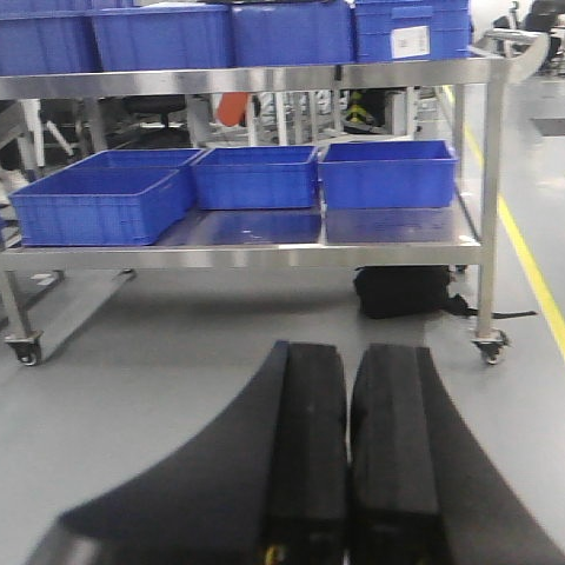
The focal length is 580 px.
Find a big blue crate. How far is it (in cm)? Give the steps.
Position in the image: (372, 173)
Edge pixels: (320, 175), (453, 173)
Span in the image = sqrt((453 - 320)^2 + (175 - 173)^2) = 133 px
Physical span ≈ 43.7 cm
Distance from the camera = focal length * physical span / span in the image = 580 * 43.7 / 133 = 190.6 cm
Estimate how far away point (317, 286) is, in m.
2.252
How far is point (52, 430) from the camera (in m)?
1.540
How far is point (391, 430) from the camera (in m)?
0.086
